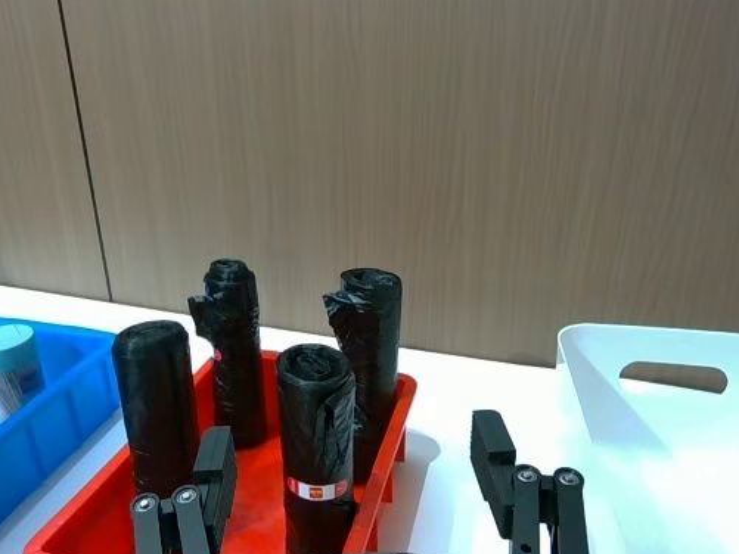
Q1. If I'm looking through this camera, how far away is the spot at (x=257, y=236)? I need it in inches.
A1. 25.8

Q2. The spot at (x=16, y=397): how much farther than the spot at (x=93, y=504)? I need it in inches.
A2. 5.6

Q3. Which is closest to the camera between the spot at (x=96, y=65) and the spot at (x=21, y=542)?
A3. spot at (x=21, y=542)

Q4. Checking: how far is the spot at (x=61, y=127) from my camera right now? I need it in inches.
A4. 26.3

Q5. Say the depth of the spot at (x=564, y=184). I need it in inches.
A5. 21.5

